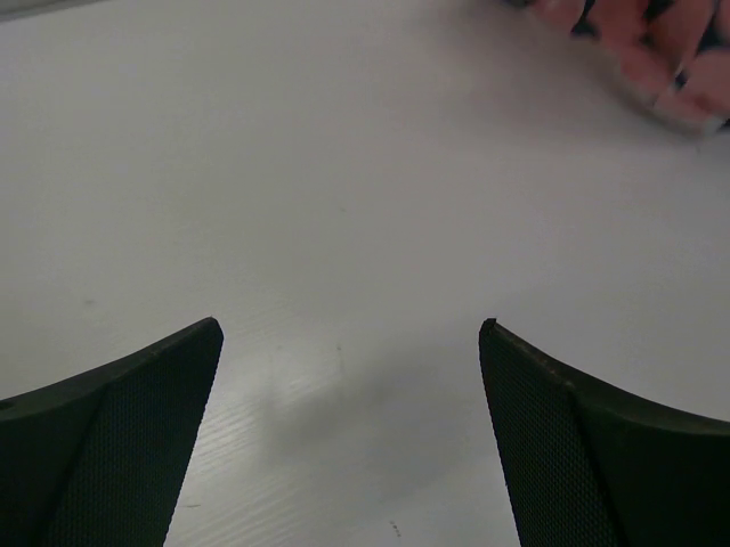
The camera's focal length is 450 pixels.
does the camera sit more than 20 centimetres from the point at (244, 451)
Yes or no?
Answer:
yes
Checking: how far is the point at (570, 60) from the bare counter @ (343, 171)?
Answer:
around 28.9 centimetres
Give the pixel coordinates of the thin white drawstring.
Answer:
I can't see the thin white drawstring here.
